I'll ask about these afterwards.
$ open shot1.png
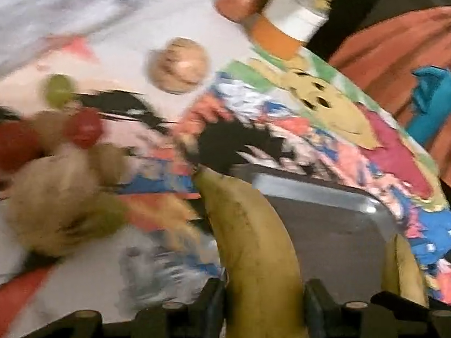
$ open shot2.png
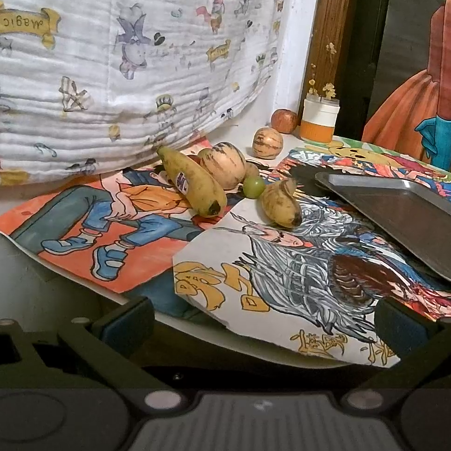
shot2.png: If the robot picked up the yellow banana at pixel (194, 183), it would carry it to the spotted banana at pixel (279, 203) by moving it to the right in the frame.
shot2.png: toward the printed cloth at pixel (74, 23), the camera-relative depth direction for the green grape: closer
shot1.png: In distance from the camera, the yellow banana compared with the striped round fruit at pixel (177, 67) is closer.
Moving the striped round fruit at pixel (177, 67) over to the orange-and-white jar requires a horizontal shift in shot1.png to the right.
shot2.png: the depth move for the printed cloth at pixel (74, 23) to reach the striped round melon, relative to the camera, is farther
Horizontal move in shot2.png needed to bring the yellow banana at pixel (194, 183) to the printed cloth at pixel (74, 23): left.
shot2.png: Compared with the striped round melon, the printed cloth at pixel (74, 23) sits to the left in the photo.
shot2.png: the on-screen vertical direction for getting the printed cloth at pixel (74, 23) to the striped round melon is down
